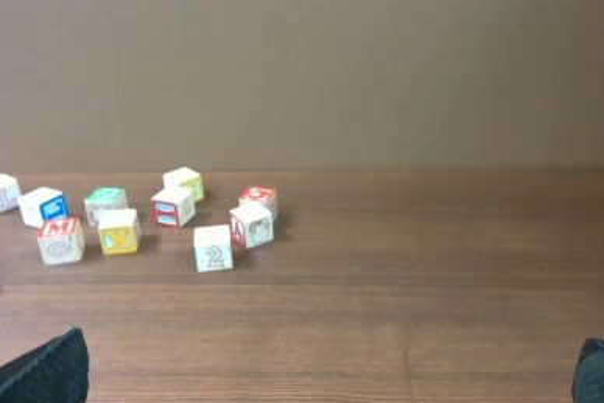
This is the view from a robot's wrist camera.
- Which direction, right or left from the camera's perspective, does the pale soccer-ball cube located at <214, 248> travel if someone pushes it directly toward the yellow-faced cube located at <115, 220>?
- left
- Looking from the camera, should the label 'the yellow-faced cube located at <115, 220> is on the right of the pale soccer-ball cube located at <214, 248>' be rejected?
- yes
